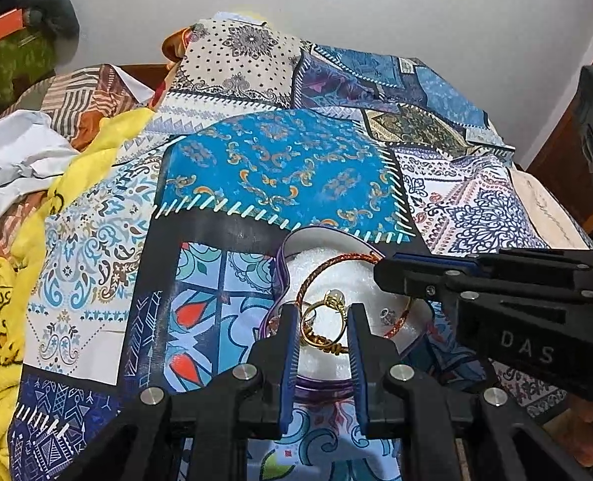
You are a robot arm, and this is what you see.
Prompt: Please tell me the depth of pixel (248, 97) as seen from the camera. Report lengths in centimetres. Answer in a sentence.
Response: Relative to the camera, pixel (248, 97) sits at a depth of 47.8 centimetres.

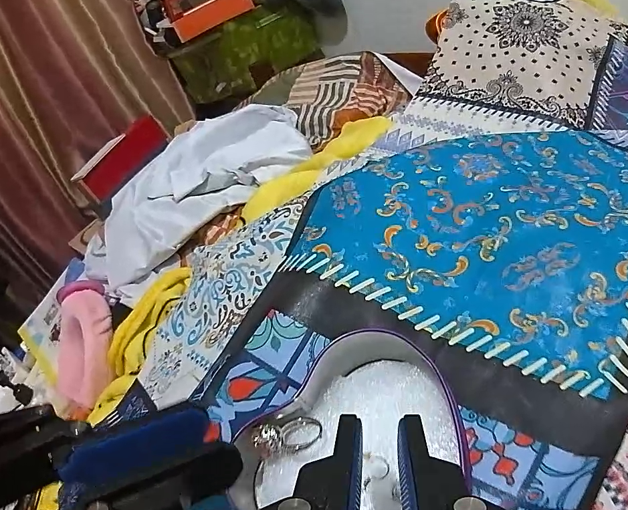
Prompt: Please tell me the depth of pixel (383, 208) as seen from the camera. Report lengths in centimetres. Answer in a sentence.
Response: Relative to the camera, pixel (383, 208) sits at a depth of 25.6 centimetres.

